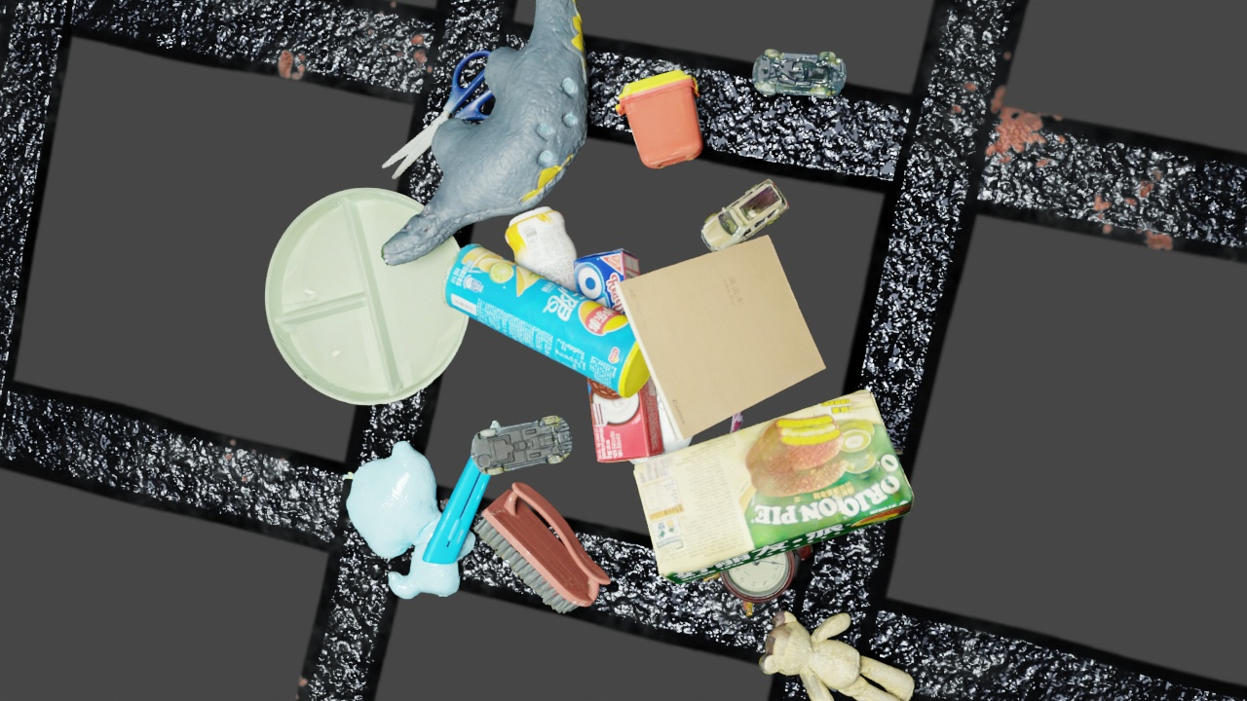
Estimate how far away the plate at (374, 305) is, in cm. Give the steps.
Edges: (365, 187), (365, 406)
Real size parallel to the image plane ≈ 23.4 cm
Size in pixels = 406 − 187 = 219 px
Focal length ≈ 890 px
Distance from the camera = focal length × real size / size in pixels = 890 × 23.4 / 219 = 95.1 cm
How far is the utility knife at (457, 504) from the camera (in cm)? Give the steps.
Edges: (478, 464), (430, 564)
Real size parallel to the image plane ≈ 11.6 cm
Size in pixels = √((478 − 430)² + (564 − 464)²) = 111 px
Distance from the camera = focal length × real size / size in pixels = 890 × 11.6 / 111 = 93.0 cm
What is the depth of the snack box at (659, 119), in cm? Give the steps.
Edges: (650, 77), (673, 164)
Real size parallel to the image plane ≈ 8.9 cm
Size in pixels = √((673 − 650)² + (164 − 77)²) = 90 px
Distance from the camera = focal length × real size / size in pixels = 890 × 8.9 / 90 = 88.0 cm
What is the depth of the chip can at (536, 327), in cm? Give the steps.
Edges: (449, 270), (649, 376)
Real size parallel to the image plane ≈ 21.5 cm
Size in pixels = √((649 − 449)² + (376 − 270)²) = 226 px
Distance from the camera = focal length × real size / size in pixels = 890 × 21.5 / 226 = 84.7 cm
